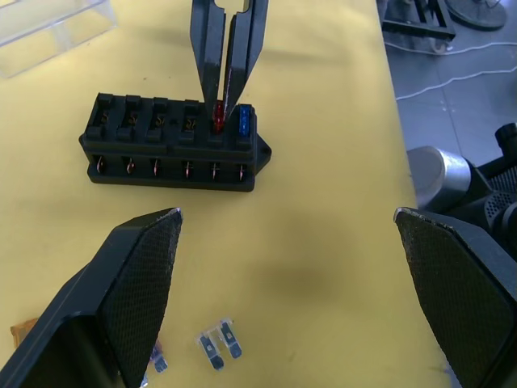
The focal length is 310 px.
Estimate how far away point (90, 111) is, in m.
0.205
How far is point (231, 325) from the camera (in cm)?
14.4
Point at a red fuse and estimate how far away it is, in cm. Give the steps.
Position in the image: (220, 111)
Endpoints: (218, 100), (218, 133)
Size in the image = 133 - 100 = 33 px
Real size ~ 1.7 cm
Distance = focal length * real size / size in the image = 310 * 1.7 / 33 = 16.0 cm
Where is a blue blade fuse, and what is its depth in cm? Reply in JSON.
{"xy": [245, 108], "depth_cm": 17.4}
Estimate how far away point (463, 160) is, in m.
0.386
